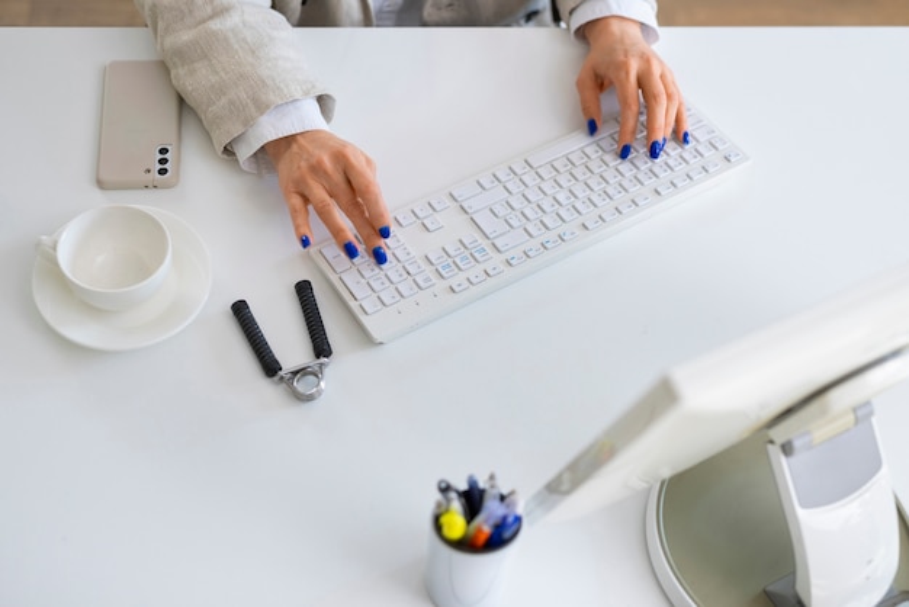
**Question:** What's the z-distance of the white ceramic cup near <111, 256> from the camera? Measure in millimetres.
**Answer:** About 1314 mm from the camera.

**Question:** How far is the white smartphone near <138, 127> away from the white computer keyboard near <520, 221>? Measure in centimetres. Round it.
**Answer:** 39 cm or so.

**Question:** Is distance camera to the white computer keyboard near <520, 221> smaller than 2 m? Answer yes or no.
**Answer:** Yes

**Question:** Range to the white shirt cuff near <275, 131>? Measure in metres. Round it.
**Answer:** Its depth is about 1.39 m.

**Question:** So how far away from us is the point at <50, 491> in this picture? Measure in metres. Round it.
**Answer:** Looks like 1.21 m.

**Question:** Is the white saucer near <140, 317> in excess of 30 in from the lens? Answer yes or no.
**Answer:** Yes

